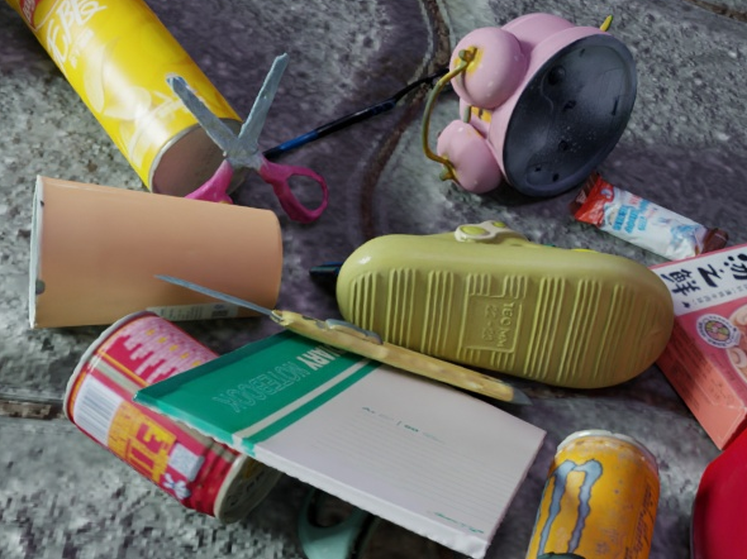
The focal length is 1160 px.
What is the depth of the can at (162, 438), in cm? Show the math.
Opposite edges: (87, 348), (275, 484)
Actual size parallel to the image plane ≈ 11.0 cm
Size in the image = √((275 - 87)² + (484 - 348)²) = 232 px
Distance = focal length · actual size / size in the image = 1160 · 11.0 / 232 = 55.0 cm
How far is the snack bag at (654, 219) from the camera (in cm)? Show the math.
Opposite edges: (584, 183), (722, 248)
Actual size parallel to the image plane ≈ 10.2 cm
Size in the image = √((722 - 584)² + (248 - 183)²) = 153 px
Distance = focal length · actual size / size in the image = 1160 · 10.2 / 153 = 77.3 cm
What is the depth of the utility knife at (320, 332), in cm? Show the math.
Opposite edges: (157, 277), (527, 401)
Actual size parallel to the image plane ≈ 20.6 cm
Size in the image = √((527 - 157)² + (401 - 277)²) = 390 px
Distance = focal length · actual size / size in the image = 1160 · 20.6 / 390 = 61.3 cm
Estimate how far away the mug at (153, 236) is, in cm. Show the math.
Opposite edges: (28, 253), (281, 274)
Actual size parallel to the image plane ≈ 13.4 cm
Size in the image = √((281 - 28)² + (274 - 253)²) = 254 px
Distance = focal length · actual size / size in the image = 1160 · 13.4 / 254 = 61.2 cm
